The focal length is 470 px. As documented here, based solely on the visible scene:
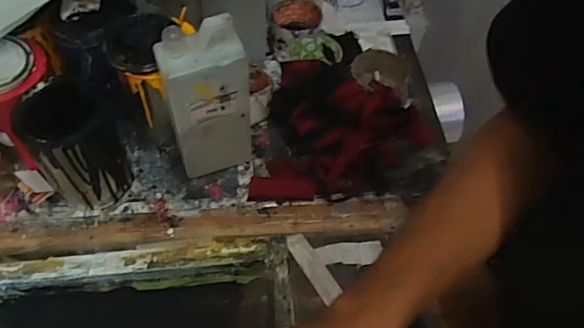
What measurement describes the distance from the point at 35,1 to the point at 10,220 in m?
0.279

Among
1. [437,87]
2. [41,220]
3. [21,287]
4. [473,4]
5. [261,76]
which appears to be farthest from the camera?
[473,4]

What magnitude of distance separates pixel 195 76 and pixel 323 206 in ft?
0.782

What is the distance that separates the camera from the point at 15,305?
50.2 cm

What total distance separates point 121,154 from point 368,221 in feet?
1.073

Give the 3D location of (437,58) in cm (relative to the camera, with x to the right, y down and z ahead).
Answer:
(25.5, -18.5, 90.0)

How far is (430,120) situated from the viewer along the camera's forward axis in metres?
0.724

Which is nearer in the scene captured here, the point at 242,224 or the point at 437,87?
the point at 242,224

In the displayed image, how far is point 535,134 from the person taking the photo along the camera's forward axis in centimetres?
40.1

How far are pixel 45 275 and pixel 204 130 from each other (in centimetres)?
24.7

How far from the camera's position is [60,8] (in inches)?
23.32

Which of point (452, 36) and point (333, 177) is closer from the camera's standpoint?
point (333, 177)

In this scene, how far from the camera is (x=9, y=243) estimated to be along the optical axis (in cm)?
55.9

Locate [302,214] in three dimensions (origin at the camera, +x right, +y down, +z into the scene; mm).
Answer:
(12, 66, 610)

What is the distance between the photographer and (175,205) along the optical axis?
0.606 metres

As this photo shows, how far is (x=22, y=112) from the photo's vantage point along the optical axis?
49.7 cm

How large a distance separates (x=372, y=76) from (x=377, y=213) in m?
0.240

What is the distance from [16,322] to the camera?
493 mm

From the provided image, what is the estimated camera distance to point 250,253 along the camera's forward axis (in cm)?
51.1

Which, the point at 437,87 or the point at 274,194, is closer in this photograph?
the point at 274,194

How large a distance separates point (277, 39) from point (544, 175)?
1.569ft

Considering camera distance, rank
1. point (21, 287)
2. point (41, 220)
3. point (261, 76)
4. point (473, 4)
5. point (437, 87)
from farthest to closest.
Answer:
1. point (473, 4)
2. point (437, 87)
3. point (261, 76)
4. point (41, 220)
5. point (21, 287)

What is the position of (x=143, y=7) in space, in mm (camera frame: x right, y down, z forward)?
(-194, -201, 604)
